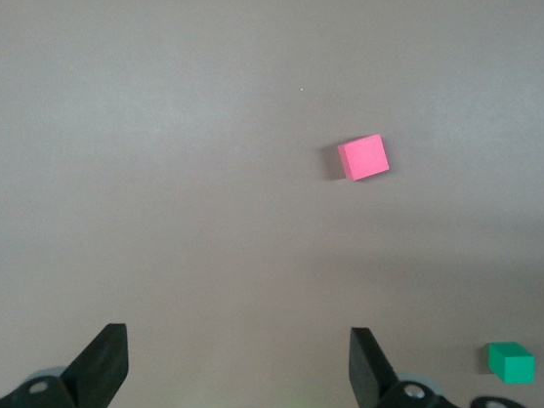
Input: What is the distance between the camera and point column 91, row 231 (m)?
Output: 0.686 metres
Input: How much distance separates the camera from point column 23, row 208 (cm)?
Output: 68.2 centimetres
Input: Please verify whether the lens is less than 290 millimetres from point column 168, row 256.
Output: No
